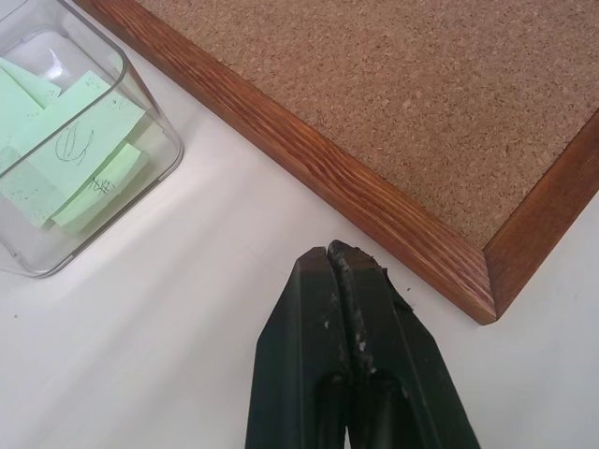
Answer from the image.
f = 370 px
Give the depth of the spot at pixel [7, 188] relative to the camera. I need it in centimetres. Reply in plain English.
The estimated depth of the spot at pixel [7, 188] from the camera is 13 centimetres.
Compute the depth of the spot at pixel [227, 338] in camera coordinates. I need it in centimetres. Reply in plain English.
In camera coordinates, the spot at pixel [227, 338] has a depth of 15 centimetres.
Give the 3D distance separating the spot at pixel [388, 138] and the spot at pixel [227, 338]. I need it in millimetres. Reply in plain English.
The spot at pixel [388, 138] and the spot at pixel [227, 338] sit about 107 millimetres from each other.
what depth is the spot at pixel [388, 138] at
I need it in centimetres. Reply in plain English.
The depth of the spot at pixel [388, 138] is 16 centimetres.
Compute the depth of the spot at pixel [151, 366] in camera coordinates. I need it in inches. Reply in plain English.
The spot at pixel [151, 366] sits 6 inches from the camera.
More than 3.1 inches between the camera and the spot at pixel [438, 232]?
Yes
